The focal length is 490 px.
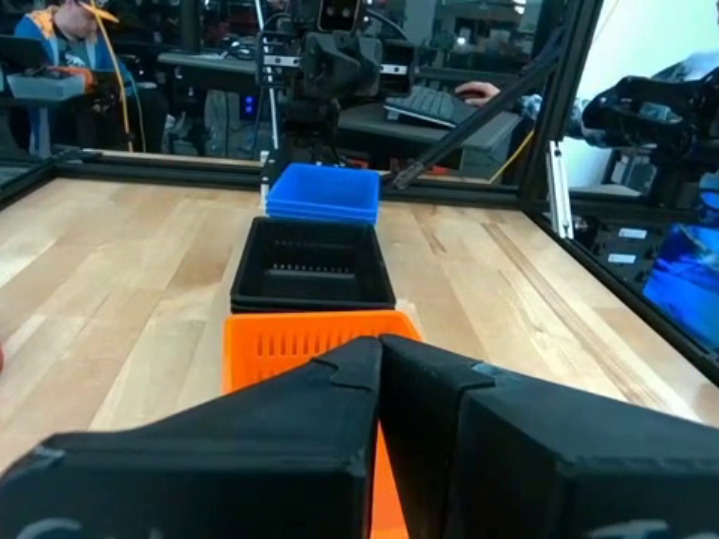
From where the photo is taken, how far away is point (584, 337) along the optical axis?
0.483m

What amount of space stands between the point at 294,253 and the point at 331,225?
0.161 ft

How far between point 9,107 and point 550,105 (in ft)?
6.879

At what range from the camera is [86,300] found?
43.9 centimetres

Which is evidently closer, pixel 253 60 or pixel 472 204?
pixel 472 204

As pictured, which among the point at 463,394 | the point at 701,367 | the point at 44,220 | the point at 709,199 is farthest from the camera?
the point at 709,199

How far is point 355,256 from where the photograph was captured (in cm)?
51.9

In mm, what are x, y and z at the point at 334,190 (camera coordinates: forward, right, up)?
(640, -34, 103)

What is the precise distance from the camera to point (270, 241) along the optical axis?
1.622 feet

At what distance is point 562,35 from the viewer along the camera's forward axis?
2.350 feet

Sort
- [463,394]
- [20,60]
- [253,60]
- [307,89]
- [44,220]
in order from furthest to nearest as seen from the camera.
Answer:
[20,60] > [253,60] > [44,220] > [307,89] > [463,394]

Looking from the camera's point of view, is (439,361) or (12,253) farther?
(12,253)

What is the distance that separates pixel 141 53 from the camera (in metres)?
2.826

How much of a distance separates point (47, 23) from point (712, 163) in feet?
8.050

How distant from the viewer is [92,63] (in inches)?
86.09

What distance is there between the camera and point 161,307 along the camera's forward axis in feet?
1.447

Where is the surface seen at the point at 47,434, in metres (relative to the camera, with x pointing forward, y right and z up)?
(0.291, -0.197, -0.104)

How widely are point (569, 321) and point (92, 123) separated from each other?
2.380 metres

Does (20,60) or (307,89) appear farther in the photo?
(20,60)

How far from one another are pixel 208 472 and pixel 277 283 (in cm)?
44.8

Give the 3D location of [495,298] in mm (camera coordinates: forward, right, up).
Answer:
(535, 146, -32)

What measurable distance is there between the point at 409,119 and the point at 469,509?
1.068 metres

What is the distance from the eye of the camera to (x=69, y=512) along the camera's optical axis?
0.121 ft
